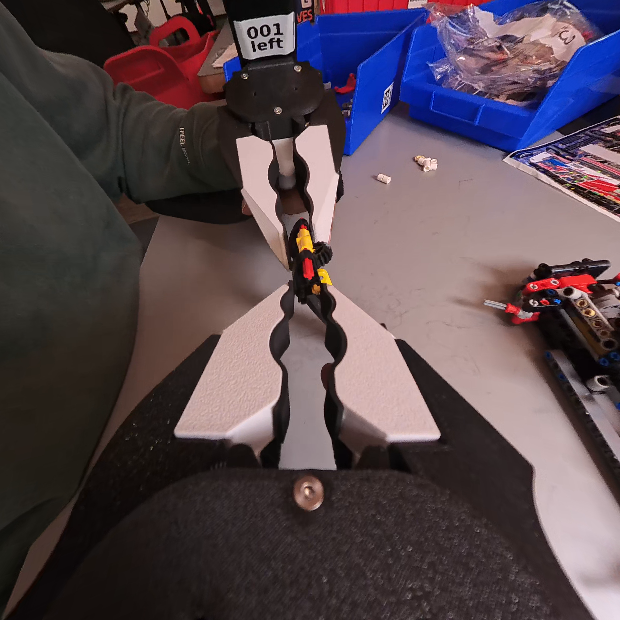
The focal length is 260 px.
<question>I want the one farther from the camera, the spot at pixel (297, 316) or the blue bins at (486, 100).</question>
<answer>The blue bins at (486, 100), I'd say.</answer>
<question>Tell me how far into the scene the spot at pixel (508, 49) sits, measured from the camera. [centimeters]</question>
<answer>34.5cm from the camera.</answer>
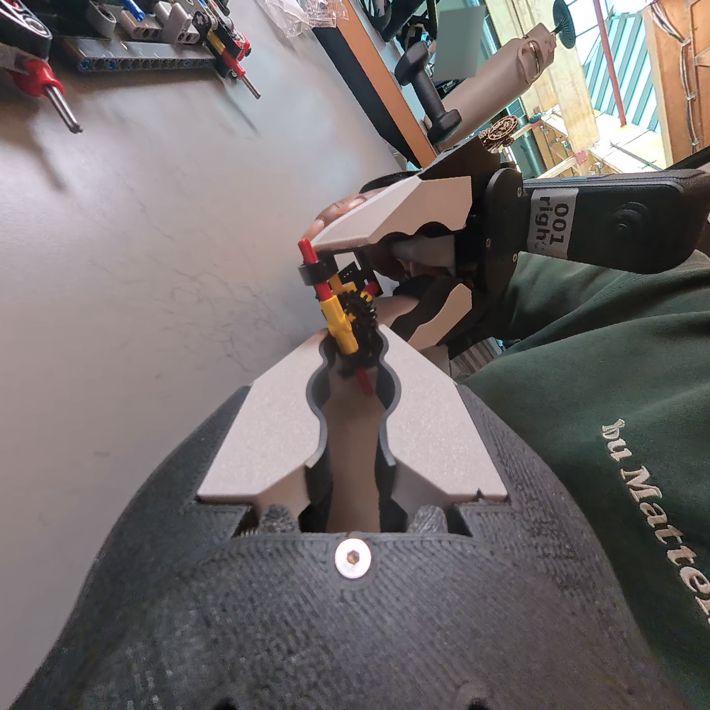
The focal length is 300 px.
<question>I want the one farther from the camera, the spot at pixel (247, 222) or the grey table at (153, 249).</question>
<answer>The spot at pixel (247, 222), I'd say.</answer>
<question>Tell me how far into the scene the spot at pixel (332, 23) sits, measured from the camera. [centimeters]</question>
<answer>40.4cm from the camera.</answer>
